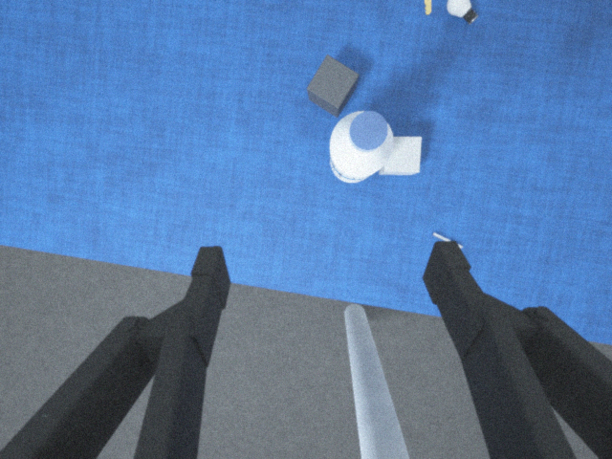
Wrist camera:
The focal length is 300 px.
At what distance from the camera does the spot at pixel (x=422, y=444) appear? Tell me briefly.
1375 mm.

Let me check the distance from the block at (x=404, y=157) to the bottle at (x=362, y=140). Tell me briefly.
Roughly 153 mm in a straight line.

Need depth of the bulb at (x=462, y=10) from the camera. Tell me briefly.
The bulb at (x=462, y=10) sits about 374 mm away.

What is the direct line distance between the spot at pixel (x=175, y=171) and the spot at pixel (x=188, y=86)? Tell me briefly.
Straight line: 121 mm.

